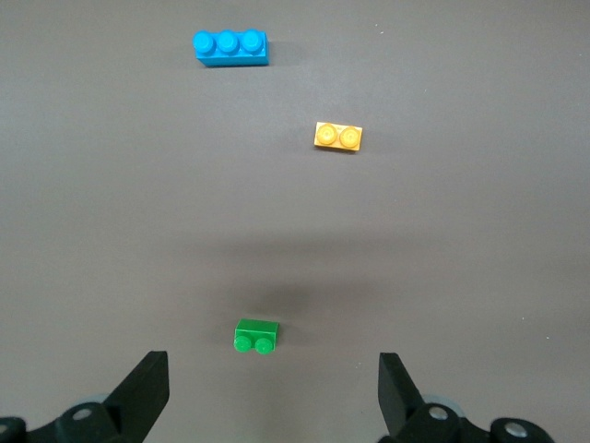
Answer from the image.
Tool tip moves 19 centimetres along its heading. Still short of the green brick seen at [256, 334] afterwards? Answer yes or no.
Yes
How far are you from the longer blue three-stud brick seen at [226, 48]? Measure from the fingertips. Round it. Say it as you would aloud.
Forty-three centimetres
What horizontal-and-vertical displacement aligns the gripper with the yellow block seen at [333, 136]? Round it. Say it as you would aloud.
Six centimetres right, fifteen centimetres up
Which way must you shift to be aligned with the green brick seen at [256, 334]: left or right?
Left
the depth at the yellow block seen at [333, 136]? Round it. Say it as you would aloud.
Forty-seven centimetres
